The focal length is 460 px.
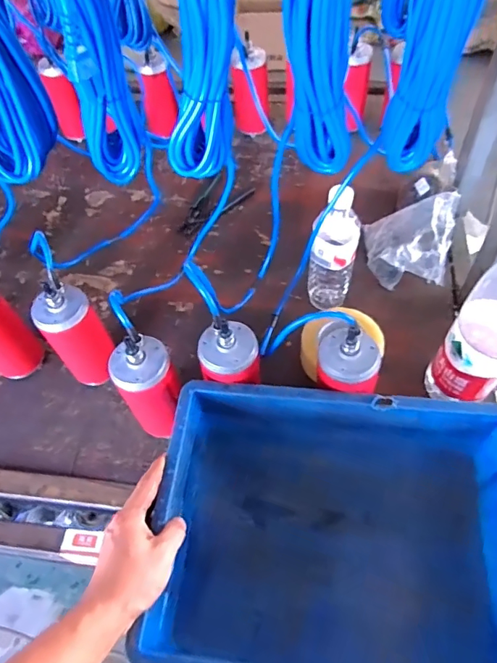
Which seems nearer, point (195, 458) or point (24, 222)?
point (195, 458)

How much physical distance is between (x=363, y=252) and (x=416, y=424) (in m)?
0.392

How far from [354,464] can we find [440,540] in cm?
13.4

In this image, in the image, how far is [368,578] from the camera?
533 mm

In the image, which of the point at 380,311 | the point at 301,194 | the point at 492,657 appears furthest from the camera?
the point at 301,194

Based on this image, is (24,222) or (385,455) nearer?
(385,455)

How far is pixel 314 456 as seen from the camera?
58.9cm

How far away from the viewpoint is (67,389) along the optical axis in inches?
29.34

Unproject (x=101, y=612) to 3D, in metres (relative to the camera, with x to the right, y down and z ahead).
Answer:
(-0.129, 0.246, 0.406)

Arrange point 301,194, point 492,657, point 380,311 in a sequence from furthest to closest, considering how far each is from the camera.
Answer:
point 301,194 > point 380,311 > point 492,657

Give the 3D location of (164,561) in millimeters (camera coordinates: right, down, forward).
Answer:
(-81, 224, 451)

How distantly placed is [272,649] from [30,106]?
667mm

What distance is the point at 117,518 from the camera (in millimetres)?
469

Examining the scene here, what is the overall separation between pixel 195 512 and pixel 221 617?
0.118 m

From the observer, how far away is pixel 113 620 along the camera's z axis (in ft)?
1.343

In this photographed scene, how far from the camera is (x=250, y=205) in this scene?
95.7cm

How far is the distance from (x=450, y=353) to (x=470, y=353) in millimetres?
31

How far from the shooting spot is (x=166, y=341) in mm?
818

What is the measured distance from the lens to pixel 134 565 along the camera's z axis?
439 millimetres

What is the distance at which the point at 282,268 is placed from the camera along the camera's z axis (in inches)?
34.57

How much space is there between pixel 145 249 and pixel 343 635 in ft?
2.418

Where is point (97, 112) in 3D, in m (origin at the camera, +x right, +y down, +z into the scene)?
(-0.169, -0.245, 0.518)
